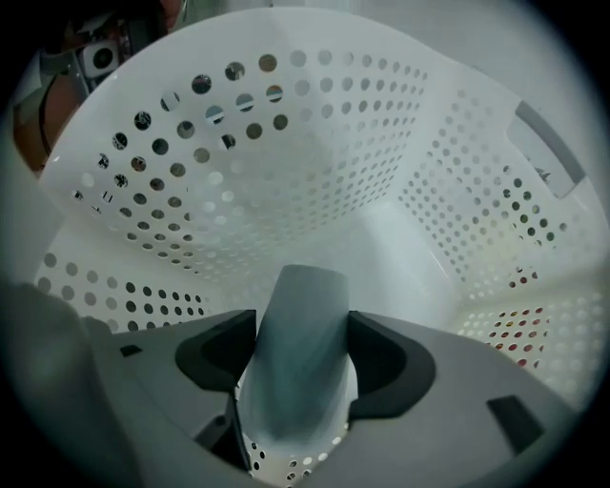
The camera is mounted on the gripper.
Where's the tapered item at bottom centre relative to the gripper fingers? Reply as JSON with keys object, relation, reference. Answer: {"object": "tapered item", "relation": "between", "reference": "gripper fingers"}
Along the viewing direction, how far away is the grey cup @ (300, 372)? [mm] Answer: 58 millimetres.
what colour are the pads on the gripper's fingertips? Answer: black
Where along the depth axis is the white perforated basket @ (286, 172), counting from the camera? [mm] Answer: 101 millimetres.
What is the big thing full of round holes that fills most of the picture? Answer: a plastic basket
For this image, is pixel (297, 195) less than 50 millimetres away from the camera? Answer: No.
